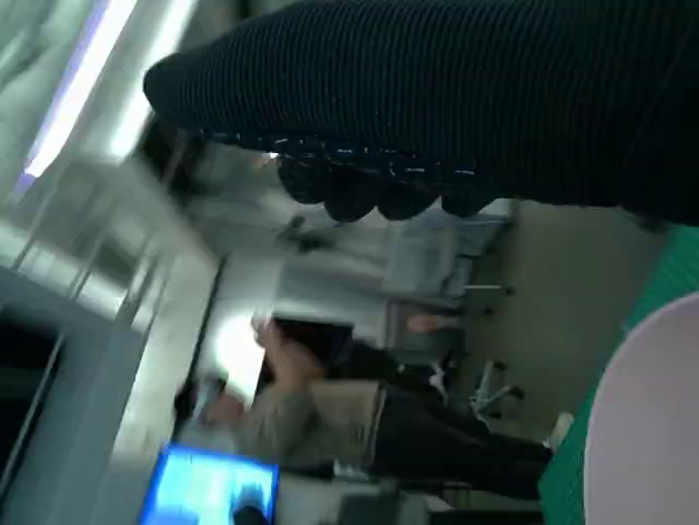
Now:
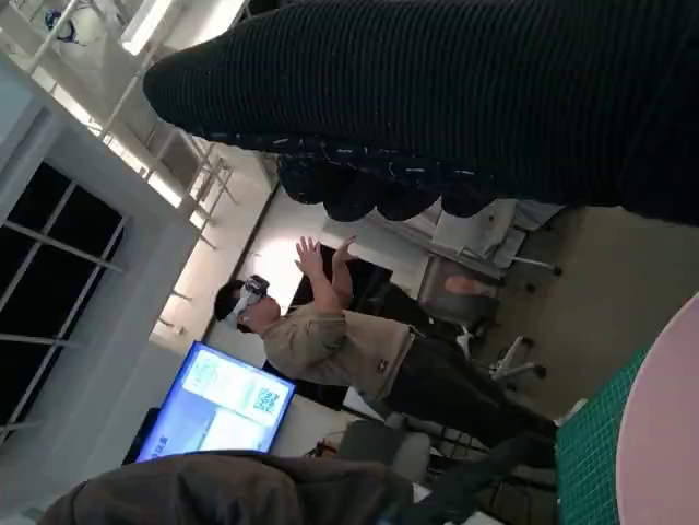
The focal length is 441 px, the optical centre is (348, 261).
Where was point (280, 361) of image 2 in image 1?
[253, 454]
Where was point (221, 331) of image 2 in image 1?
[191, 427]
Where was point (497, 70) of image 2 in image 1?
on the gripper
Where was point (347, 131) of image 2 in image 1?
on the gripper
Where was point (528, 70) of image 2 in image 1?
on the gripper
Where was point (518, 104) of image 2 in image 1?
on the gripper
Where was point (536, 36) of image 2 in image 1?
on the gripper
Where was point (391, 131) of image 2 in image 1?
on the gripper
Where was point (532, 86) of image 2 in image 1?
on the gripper
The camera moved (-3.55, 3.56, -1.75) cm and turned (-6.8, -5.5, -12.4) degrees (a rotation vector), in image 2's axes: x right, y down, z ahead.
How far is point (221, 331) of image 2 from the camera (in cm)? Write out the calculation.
In image 1: (191, 427)
Lens distortion: small
With the camera's turn undone = (191, 427) rotated by (6.8, 5.5, 12.4) degrees = (217, 335)
Parallax in x = 217 − 221 = -4 px, too small to triangulate
Estimated depth ≈ 382.3 cm
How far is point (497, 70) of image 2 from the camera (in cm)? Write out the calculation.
In image 1: it moves with the camera, so can't triangulate
Estimated depth ≈ 6.4 cm
